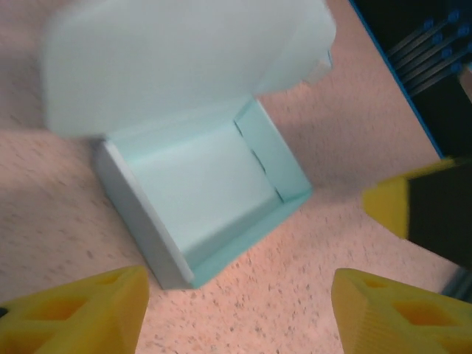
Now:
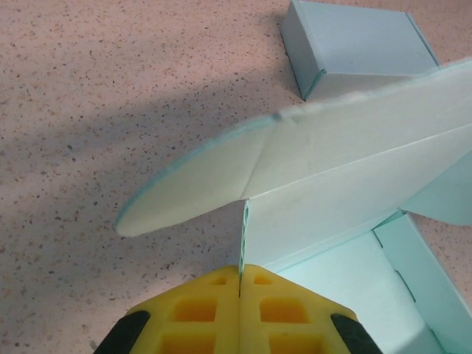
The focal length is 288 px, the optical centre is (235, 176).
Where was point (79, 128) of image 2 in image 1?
out of view
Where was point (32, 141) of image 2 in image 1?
out of view
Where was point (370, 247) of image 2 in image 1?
[236, 151]
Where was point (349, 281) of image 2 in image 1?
[209, 165]
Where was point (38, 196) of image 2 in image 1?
out of view
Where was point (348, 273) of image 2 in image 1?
[210, 160]
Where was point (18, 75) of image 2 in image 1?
out of view
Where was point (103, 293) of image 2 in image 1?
out of view
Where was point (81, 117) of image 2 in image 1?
out of view
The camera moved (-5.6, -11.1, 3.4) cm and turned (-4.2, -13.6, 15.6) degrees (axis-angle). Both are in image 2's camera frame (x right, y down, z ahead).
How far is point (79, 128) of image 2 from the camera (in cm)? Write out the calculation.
Match in image 1: out of view, so can't triangulate
Estimated depth ~ 23.2 cm
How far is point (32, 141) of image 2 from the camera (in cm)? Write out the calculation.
Match in image 1: out of view, so can't triangulate
Estimated depth ~ 21.9 cm
